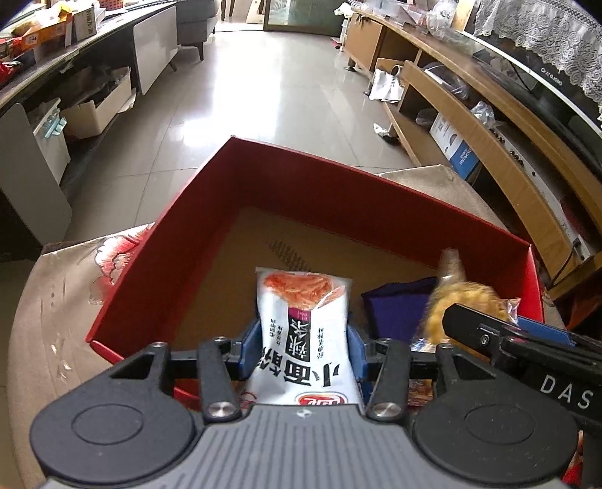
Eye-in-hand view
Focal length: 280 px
the camera and the point at [298, 244] less than 600 millimetres apart? (yes/no) yes
Tell me the depth offset from the point at [365, 179] to the point at [477, 123]. 218 millimetres
Okay, how far behind the point at [411, 46] does the point at [285, 35] sit? 863 millimetres
